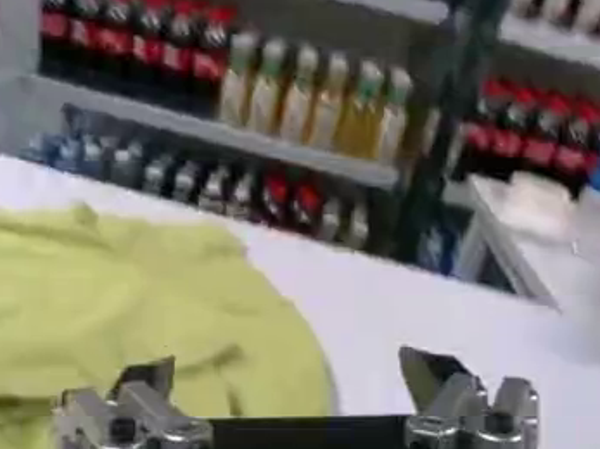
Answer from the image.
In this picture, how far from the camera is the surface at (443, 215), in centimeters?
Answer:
Roughly 138 cm from the viewpoint.
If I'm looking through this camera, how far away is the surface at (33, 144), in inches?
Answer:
Maybe 53 in.
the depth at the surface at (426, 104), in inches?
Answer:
About 47 in from the camera.
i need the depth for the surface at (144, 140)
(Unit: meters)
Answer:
Approximately 1.49 m.
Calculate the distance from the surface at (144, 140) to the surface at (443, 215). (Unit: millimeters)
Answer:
780 mm or so.
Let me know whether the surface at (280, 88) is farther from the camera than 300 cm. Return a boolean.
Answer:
False
